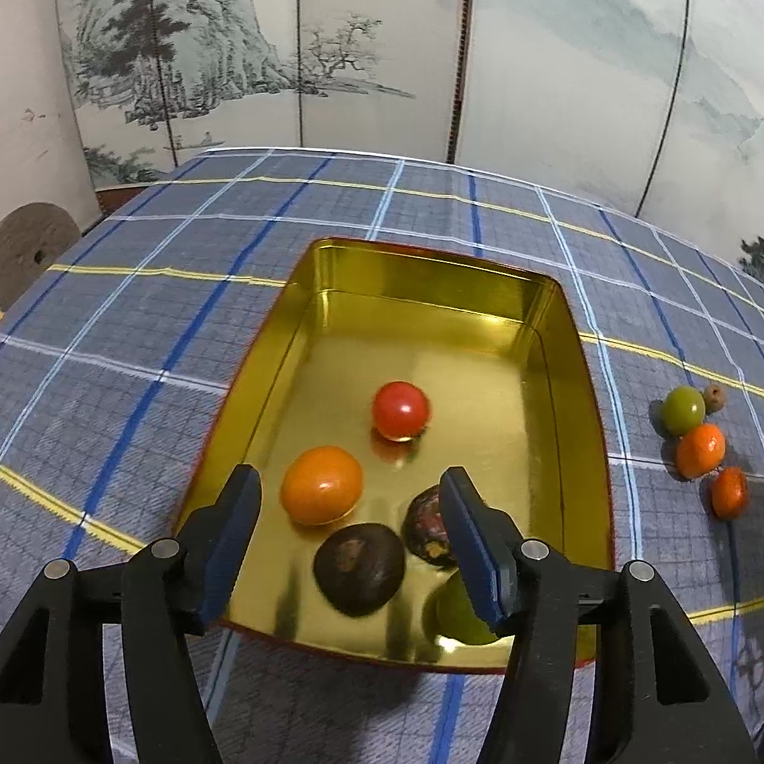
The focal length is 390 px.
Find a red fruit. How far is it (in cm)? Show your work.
Pixel: (400, 411)
Endpoints: (401, 381), (401, 443)
Size in the image = 443 - 381 = 62 px
Real size ≈ 3.3 cm
Depth = focal length · real size / size in the image = 390 · 3.3 / 62 = 20.8 cm
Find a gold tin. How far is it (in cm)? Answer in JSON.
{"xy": [595, 425], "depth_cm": 16.1}
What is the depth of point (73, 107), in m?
0.992
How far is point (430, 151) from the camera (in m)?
0.805
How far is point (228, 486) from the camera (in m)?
0.098
